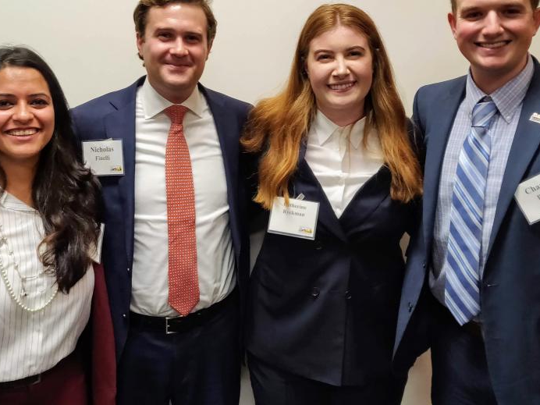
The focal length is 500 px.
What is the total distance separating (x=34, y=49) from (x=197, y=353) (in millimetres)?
1428

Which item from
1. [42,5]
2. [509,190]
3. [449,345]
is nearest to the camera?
[509,190]

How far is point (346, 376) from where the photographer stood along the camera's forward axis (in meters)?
1.77

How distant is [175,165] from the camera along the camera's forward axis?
5.84 feet

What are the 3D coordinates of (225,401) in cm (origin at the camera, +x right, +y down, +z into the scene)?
(-17, 76, 192)

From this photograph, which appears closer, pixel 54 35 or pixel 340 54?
pixel 340 54

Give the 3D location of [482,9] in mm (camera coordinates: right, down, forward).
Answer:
(625, -567, 1500)

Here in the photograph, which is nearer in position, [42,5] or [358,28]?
[358,28]

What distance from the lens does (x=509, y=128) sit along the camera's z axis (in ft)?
5.03

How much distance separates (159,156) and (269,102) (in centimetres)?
50

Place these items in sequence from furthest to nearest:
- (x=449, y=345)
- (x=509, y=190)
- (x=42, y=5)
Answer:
(x=42, y=5) > (x=449, y=345) > (x=509, y=190)

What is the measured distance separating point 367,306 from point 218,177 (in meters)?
0.71

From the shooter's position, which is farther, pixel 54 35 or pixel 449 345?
pixel 54 35

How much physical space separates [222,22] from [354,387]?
1.57 m

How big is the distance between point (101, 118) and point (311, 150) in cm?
76

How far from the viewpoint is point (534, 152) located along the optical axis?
4.71 feet

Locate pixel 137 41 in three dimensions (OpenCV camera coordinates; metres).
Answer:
(-0.50, -0.60, 1.88)

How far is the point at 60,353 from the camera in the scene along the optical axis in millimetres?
1499

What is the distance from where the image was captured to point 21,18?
2.09 meters

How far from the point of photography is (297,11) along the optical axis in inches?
86.7

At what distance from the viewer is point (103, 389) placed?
5.42 feet

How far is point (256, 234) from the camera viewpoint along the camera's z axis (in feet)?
7.25

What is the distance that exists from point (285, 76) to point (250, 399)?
1537mm
